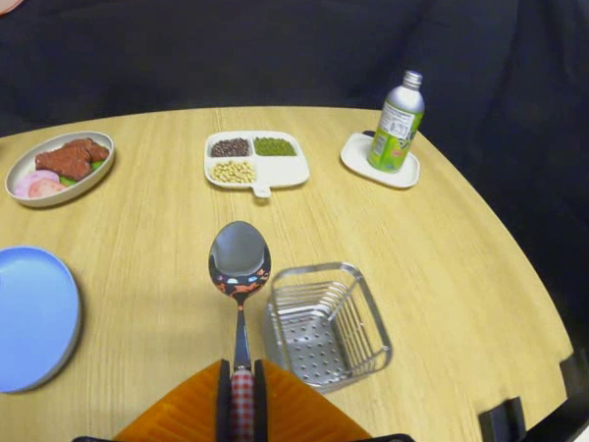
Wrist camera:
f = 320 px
Figure out whether the spot at [331, 16] or the spot at [277, 196] is nearer the camera. the spot at [277, 196]
How far away does the spot at [484, 272] sit from the point where this was shot? 404 mm
Compare the depth of the spot at [112, 427] and the spot at [177, 329]; which is closer to the camera? the spot at [112, 427]
